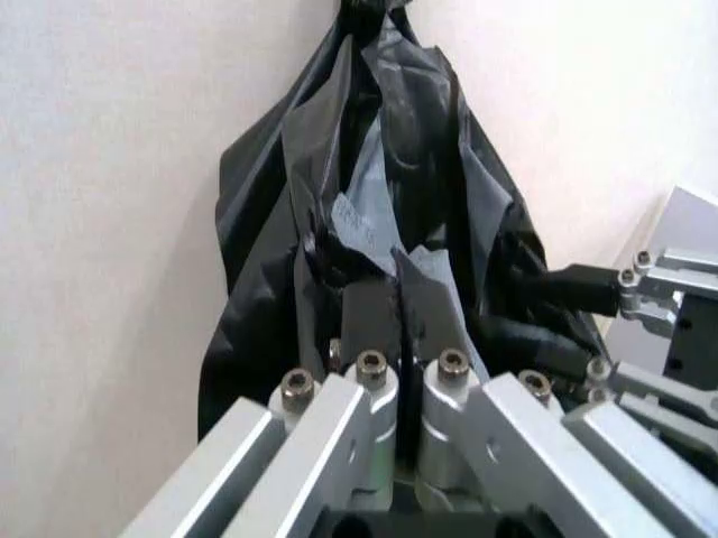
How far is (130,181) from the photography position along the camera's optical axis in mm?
270

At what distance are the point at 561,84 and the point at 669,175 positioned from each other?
309mm

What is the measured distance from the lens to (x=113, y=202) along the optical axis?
271 mm

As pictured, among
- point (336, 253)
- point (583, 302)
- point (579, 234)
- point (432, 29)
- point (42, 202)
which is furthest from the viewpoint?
point (579, 234)

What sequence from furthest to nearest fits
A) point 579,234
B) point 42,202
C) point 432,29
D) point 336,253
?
point 579,234, point 432,29, point 42,202, point 336,253

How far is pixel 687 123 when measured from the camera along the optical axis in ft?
1.744

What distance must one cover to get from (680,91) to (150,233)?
2.180 ft

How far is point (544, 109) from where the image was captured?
0.408 metres

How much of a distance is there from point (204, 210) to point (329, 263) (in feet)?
0.663

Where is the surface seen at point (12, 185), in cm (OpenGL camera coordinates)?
(-23.5, 4.5, -24.2)

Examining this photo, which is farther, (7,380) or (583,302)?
(7,380)

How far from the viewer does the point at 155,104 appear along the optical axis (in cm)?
25.8

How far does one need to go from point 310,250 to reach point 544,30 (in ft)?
1.167

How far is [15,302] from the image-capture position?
26.8cm

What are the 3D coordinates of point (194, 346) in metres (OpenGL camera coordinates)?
(-0.157, -0.053, -0.343)

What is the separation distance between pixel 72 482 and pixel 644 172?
0.771 metres

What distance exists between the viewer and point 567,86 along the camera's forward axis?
16.13 inches

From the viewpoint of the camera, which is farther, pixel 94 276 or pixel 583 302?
pixel 94 276

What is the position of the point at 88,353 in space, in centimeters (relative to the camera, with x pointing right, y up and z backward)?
(-23.1, -5.1, -30.4)

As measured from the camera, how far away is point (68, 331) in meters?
0.291

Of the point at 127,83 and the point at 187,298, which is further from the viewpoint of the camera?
the point at 187,298

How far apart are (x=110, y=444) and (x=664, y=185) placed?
0.791 m

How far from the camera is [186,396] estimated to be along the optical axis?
0.360 metres
